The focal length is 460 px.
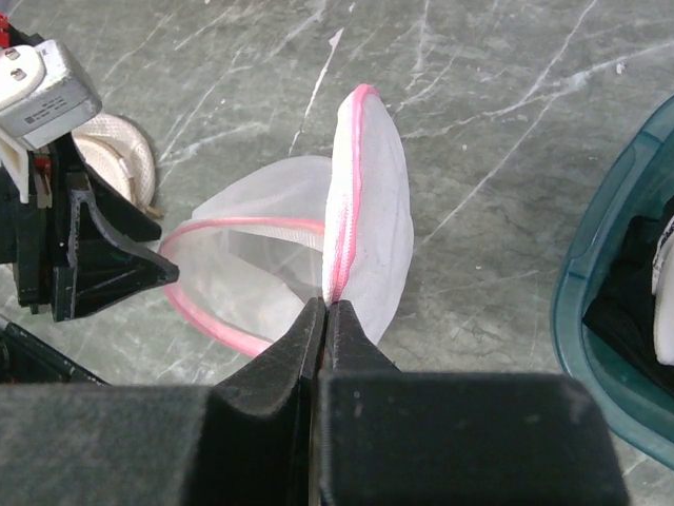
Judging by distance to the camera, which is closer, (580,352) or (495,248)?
(580,352)

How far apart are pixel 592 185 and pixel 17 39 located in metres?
0.392

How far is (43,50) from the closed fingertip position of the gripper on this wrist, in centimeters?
18.7

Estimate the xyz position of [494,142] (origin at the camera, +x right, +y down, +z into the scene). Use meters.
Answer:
(0.138, -0.096, 0.395)

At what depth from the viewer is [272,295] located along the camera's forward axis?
0.397 m

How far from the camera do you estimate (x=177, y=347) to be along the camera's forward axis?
46.3cm

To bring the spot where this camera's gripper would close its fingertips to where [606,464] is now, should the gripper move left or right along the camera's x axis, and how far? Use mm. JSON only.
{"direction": "right", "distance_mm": 20}

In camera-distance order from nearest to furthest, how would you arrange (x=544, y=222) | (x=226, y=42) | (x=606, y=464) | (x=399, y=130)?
(x=606, y=464)
(x=544, y=222)
(x=399, y=130)
(x=226, y=42)

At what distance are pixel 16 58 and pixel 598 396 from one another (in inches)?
14.00

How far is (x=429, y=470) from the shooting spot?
0.097ft

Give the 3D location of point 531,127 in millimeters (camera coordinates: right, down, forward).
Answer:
(167, -108, 387)

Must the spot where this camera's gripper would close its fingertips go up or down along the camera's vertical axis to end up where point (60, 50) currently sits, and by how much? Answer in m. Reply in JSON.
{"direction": "up", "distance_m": 0.112}

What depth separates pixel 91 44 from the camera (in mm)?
573

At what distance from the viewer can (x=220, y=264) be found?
0.383m

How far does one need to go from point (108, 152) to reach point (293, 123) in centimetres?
20.2

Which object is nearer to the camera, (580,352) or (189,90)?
(580,352)

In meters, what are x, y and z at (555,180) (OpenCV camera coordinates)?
(0.182, -0.060, 0.373)

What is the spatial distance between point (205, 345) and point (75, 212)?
0.232m

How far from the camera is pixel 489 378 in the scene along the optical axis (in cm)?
3.4

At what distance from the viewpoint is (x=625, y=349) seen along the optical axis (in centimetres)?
29.3

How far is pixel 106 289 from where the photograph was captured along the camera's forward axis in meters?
0.306

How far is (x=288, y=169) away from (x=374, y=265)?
299 millimetres

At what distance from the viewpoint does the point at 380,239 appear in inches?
6.59

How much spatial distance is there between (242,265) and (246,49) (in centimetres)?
25.6

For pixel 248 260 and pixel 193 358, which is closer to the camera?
pixel 248 260

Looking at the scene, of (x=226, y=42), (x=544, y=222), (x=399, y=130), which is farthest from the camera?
(x=226, y=42)

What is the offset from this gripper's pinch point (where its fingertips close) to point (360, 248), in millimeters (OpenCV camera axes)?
(9, -20, 2)
